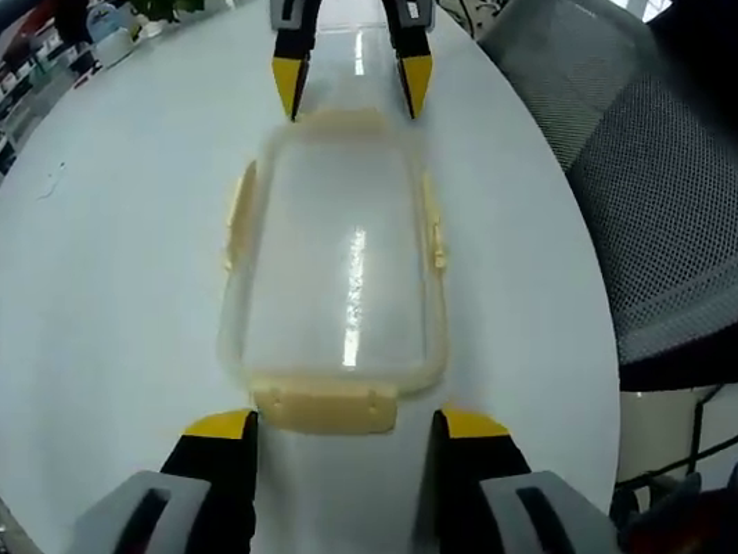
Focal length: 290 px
The additional distance from the camera to the surface at (291, 147), beyond the surface at (226, 373), is 6.1cm.
The end latch at pixel (324, 407) lies at roughly 12.0cm from the camera.
The distance from the camera to the surface at (427, 159) comes out to 18.8cm.
The 3D distance between the surface at (263, 477) and the end latch at pixel (324, 407) comes to 5.1cm.
Between the surface at (263, 477) and the surface at (477, 274), the more distant from the lens is the surface at (477, 274).
Looking through the camera, the surface at (402, 226) is about 16.6cm away.
The surface at (341, 330) is at a depth of 14.3cm.
The vector from the surface at (341, 330) to the surface at (291, 147) has a length of 13.7cm.
